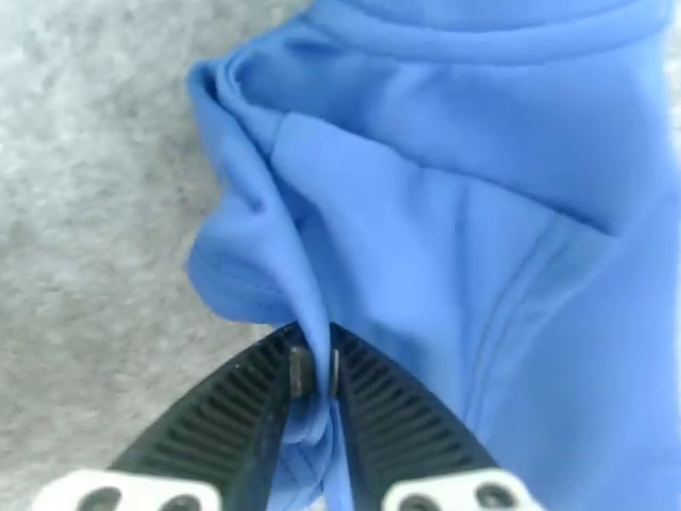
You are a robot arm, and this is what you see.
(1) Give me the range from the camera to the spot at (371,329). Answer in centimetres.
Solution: The spot at (371,329) lies at roughly 13.9 cm from the camera.
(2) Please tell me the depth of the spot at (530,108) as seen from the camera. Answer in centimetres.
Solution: The z-distance from the camera to the spot at (530,108) is 12.8 cm.
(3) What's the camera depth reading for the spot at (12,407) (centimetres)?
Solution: The scene depth at the spot at (12,407) is 15.5 cm.
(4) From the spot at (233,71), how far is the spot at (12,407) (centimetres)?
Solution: The real-world distance between the spot at (233,71) and the spot at (12,407) is approximately 12.9 cm.
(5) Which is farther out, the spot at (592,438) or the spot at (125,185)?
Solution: Between the spot at (125,185) and the spot at (592,438), the one that lies farther from the camera is the spot at (592,438).
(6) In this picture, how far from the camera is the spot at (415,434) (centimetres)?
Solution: The estimated depth of the spot at (415,434) from the camera is 9.0 cm.
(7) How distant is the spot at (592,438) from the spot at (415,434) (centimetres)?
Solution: The spot at (592,438) lies at a distance from the spot at (415,434) of about 11.0 cm.
